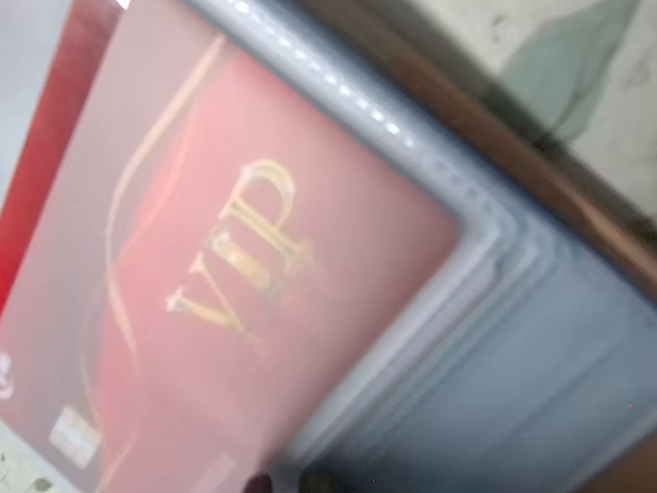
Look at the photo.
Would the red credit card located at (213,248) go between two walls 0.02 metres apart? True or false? false
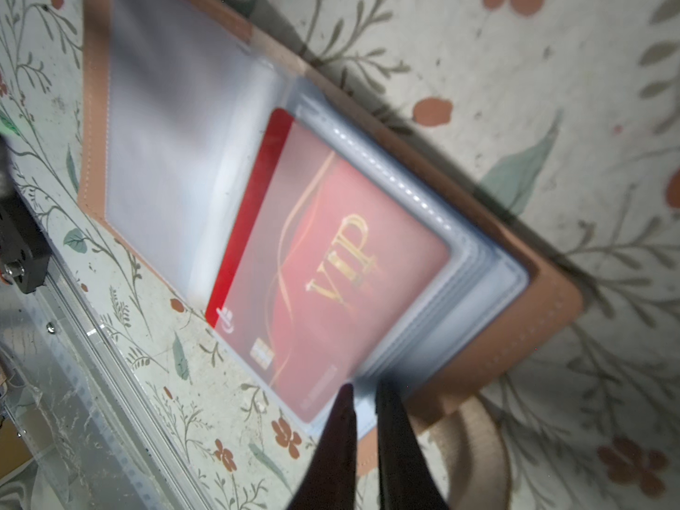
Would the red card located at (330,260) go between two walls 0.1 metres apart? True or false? true
